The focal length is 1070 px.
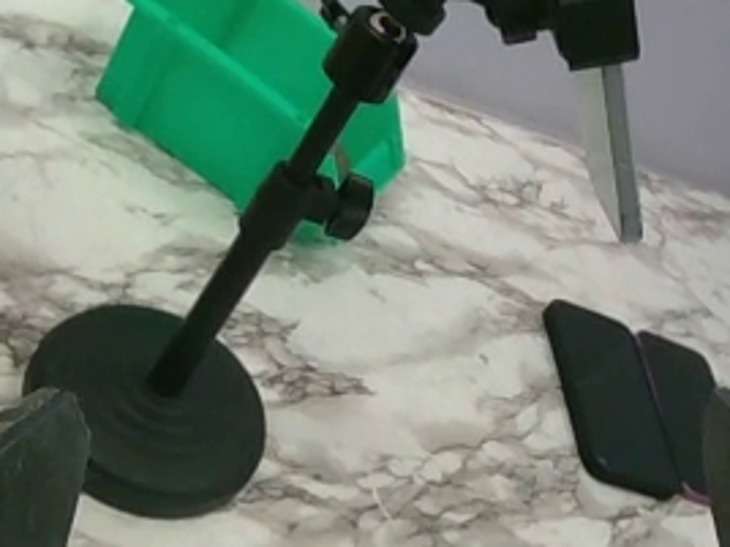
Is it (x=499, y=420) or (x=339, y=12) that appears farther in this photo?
(x=499, y=420)

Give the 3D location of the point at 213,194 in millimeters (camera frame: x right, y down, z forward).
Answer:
(-89, -47, 644)

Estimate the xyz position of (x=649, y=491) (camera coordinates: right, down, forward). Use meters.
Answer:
(0.178, 0.136, 0.654)

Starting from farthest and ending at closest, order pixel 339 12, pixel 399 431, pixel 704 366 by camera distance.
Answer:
pixel 704 366
pixel 399 431
pixel 339 12

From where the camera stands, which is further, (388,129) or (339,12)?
(388,129)

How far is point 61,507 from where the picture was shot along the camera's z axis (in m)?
0.142

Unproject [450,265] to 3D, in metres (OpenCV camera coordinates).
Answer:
(0.059, -0.005, 0.723)

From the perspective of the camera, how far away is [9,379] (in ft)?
1.568

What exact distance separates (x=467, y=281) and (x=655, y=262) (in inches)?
9.66

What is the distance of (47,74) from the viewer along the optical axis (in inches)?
25.31

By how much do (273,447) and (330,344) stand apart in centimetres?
9.2

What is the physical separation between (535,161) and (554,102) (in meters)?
0.070

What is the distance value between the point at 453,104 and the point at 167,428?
50.1cm

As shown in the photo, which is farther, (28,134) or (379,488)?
(28,134)

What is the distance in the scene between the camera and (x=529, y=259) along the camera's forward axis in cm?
78.5

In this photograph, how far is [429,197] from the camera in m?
0.770

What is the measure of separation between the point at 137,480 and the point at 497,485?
219mm

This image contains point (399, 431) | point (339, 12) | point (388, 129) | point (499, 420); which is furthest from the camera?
point (388, 129)

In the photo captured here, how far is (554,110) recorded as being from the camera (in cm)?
94.8

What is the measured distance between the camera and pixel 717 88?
981 mm

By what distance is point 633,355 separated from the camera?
2.440 feet

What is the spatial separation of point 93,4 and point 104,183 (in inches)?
7.21

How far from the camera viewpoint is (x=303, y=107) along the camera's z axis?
713mm
